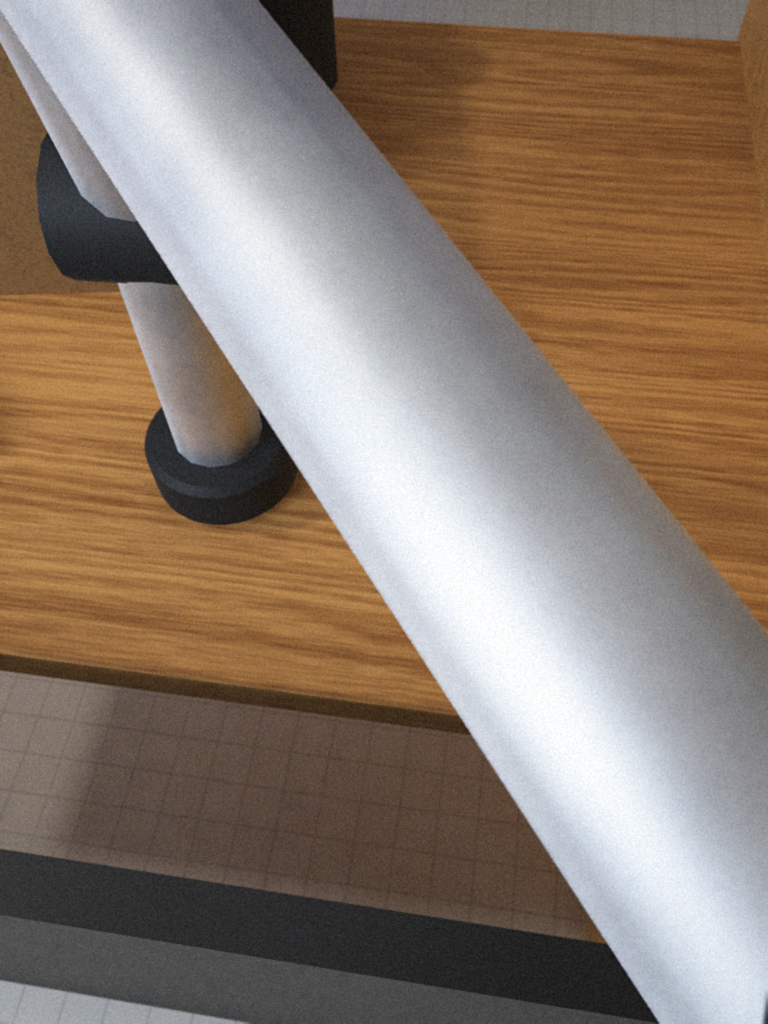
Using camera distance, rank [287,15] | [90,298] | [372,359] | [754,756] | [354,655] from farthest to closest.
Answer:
[287,15] > [90,298] > [354,655] > [372,359] > [754,756]

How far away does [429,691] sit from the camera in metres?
0.44

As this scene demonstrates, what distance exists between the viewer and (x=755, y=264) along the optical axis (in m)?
0.60

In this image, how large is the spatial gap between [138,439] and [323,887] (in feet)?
2.25

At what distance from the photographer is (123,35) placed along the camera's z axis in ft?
0.55

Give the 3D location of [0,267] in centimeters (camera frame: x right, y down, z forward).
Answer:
(-25.1, -16.0, 57.5)

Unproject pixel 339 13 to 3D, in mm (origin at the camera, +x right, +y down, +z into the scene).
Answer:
(-103, -1155, 2039)

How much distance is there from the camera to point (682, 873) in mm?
115

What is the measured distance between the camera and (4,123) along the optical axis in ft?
1.61

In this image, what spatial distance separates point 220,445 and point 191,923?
0.786 feet

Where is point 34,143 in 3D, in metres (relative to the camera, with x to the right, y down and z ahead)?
(-0.199, -0.210, 0.500)

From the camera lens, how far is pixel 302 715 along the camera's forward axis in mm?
1126

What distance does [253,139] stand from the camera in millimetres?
155

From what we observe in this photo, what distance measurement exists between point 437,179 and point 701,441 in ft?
0.94

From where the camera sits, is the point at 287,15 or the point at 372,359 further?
the point at 287,15

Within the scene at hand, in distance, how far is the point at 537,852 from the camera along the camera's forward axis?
1.03 meters

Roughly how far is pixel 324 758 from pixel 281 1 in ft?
2.68

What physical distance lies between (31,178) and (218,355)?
0.21 meters

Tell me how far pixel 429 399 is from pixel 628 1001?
0.23m

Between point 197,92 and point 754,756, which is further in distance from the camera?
point 197,92

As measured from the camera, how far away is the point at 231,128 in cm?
15.7

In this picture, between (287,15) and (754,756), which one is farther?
(287,15)

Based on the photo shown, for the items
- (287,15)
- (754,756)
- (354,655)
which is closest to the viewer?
(754,756)
